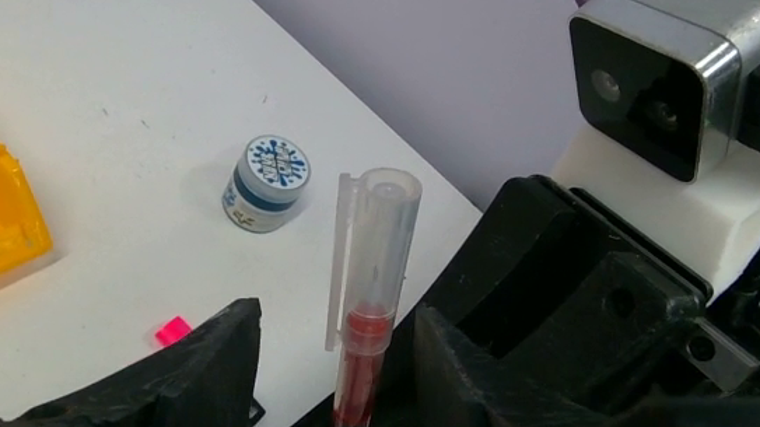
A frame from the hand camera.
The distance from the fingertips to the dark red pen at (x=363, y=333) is 3.3 centimeters.
